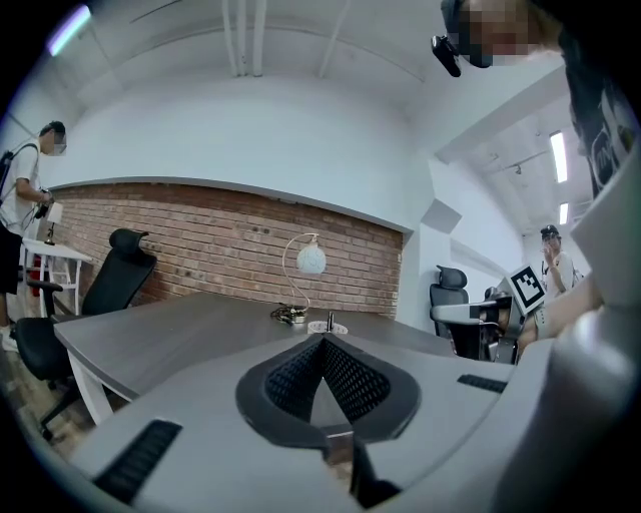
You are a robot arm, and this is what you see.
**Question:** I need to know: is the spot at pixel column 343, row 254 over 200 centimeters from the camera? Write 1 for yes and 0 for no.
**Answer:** 0

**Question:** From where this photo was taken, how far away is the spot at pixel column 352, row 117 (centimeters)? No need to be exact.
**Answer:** 109

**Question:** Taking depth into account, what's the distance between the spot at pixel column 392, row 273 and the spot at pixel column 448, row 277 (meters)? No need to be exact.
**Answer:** 0.43

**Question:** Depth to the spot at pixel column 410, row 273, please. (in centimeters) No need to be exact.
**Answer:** 107

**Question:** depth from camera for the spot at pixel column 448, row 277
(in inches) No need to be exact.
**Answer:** 35

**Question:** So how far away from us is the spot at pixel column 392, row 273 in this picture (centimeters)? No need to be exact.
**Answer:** 116

